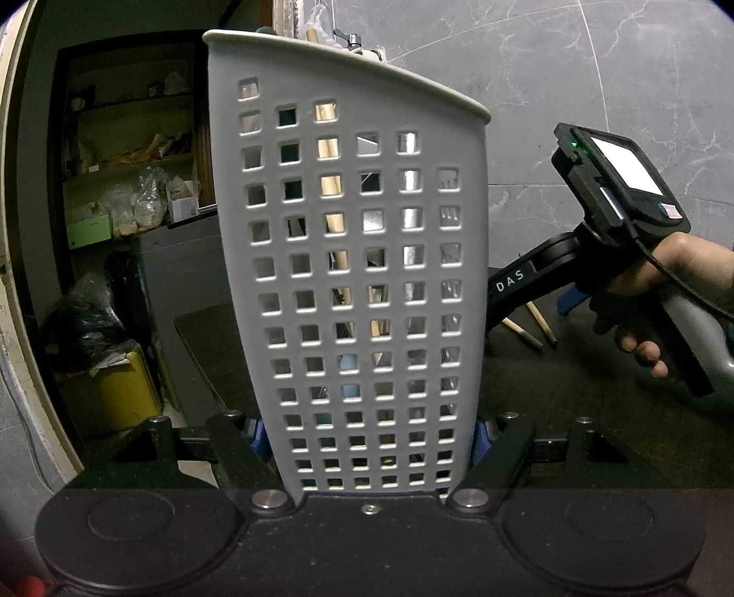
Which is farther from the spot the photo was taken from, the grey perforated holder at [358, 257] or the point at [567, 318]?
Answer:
point at [567, 318]
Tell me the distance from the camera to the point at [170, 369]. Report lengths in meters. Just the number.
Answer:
0.969
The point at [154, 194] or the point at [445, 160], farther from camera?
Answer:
point at [154, 194]
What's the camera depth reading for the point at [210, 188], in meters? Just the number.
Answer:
1.648
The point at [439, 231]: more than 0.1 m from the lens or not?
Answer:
no
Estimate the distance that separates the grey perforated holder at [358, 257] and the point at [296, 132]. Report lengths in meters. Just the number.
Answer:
0.035
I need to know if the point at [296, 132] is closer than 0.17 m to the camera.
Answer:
yes
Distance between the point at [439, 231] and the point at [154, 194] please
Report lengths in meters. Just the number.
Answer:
1.986
